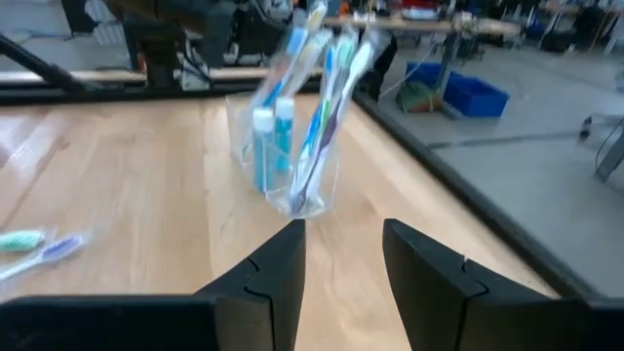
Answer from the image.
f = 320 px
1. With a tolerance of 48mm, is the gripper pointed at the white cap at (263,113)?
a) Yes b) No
b
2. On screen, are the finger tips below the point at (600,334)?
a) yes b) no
b
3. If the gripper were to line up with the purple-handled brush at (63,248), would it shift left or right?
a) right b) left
b
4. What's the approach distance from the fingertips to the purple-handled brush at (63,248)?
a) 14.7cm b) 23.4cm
a
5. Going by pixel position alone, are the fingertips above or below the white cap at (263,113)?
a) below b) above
a
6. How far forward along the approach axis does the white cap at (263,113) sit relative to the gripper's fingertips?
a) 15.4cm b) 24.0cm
b
